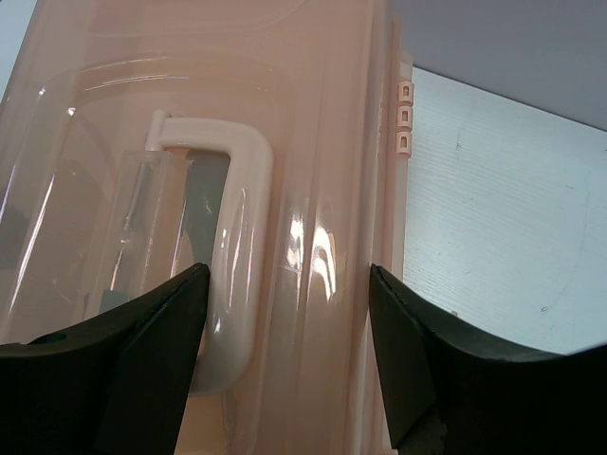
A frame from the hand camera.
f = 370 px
Note to self: check how much farther the point at (415, 42) is from the camera than the point at (71, 24). Report lengths in cm.
Answer: I'd say 15.7 cm.
Point to the moulded white handle.
Answer: (242, 256)
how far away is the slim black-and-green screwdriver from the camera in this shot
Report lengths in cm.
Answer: I can't tell, because I don't see any slim black-and-green screwdriver.
